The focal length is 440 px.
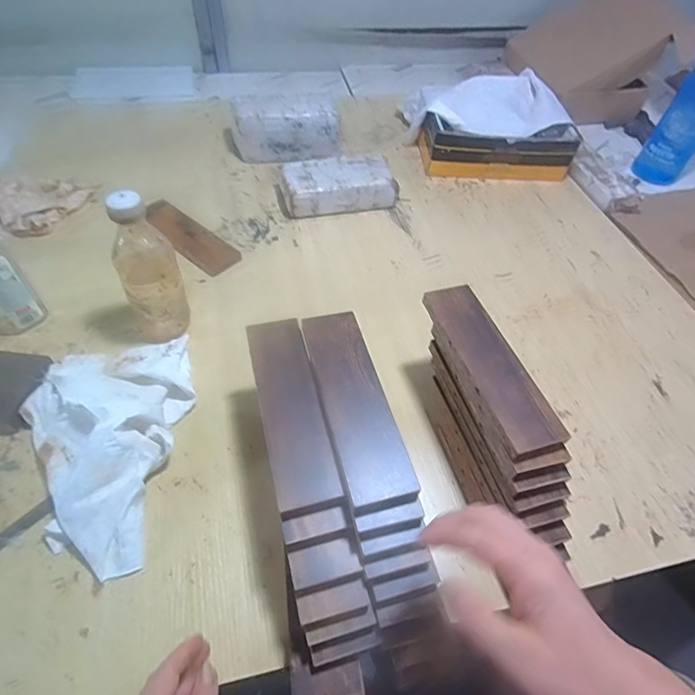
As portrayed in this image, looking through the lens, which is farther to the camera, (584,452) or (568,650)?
(584,452)

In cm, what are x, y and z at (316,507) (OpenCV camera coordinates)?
(-2.8, 14.1, 38.7)

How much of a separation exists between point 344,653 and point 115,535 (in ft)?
0.845

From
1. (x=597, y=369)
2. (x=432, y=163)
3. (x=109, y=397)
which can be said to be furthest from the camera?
(x=432, y=163)

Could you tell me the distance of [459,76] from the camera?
1375 millimetres

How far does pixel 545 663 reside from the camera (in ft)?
0.775

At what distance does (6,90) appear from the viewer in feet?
3.398

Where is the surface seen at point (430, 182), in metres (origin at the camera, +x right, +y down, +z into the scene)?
(0.177, -0.352, 0.936)

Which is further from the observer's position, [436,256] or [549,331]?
[436,256]

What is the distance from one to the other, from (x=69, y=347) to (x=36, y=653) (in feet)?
1.192

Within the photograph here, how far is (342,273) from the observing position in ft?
2.474

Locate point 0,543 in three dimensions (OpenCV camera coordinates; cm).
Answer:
(-35.9, 20.3, 45.5)

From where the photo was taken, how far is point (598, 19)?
3.863 feet

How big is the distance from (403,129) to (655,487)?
0.913m

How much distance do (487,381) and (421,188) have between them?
59.9cm

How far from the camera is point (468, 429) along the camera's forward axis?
1.610 feet

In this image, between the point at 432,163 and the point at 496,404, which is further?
the point at 432,163

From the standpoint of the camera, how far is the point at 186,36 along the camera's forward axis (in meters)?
1.157

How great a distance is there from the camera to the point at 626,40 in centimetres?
113.6

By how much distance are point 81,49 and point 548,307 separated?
1.263 meters

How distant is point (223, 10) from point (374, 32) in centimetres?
42.8

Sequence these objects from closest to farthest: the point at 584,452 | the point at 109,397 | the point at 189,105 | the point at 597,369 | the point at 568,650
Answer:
1. the point at 568,650
2. the point at 109,397
3. the point at 584,452
4. the point at 597,369
5. the point at 189,105

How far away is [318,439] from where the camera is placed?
0.418 m
